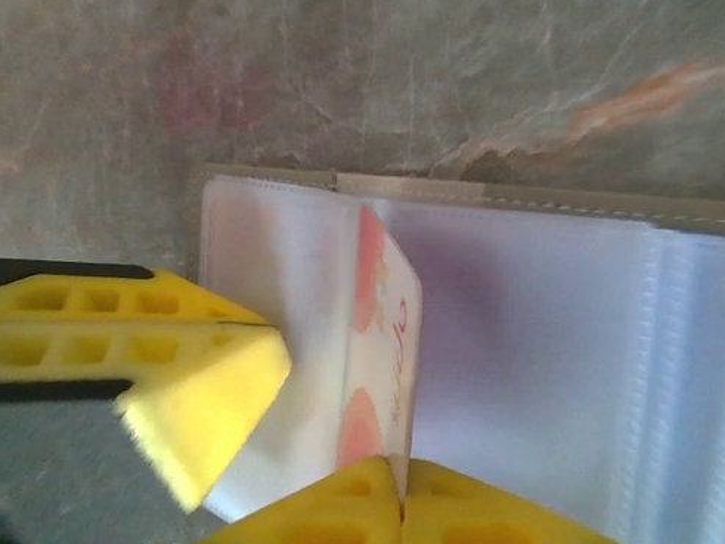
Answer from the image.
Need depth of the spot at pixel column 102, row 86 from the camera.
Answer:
It's about 243 mm away.
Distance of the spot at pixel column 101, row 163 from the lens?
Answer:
The camera is 246 mm from the spot at pixel column 101, row 163.
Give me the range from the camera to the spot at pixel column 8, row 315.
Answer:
Maybe 125 mm.
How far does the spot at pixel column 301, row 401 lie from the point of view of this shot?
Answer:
Roughly 145 mm from the viewpoint.
